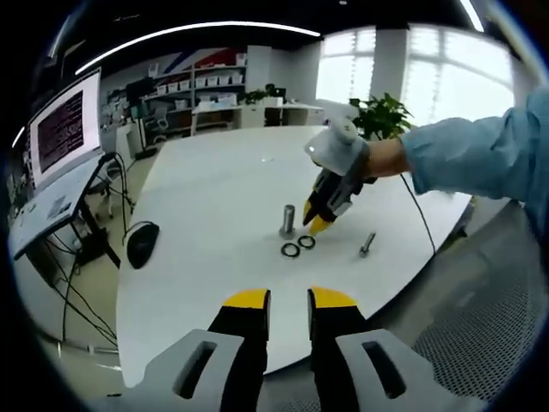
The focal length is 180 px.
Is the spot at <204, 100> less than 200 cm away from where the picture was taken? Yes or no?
no
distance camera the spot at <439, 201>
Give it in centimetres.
The camera is 50.6 cm from the spot at <439, 201>.
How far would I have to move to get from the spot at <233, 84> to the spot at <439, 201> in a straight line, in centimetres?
It comes to 581.7 cm.
